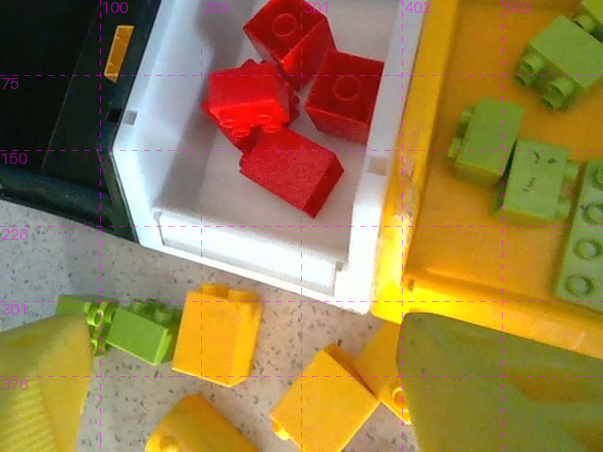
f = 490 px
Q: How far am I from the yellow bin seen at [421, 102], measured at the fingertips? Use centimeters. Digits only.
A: 12
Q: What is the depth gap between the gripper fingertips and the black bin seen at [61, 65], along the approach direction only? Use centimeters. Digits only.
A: 26
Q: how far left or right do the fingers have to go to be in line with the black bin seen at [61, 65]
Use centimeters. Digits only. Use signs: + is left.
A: 12
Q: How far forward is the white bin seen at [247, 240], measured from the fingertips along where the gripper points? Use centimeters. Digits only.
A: 12
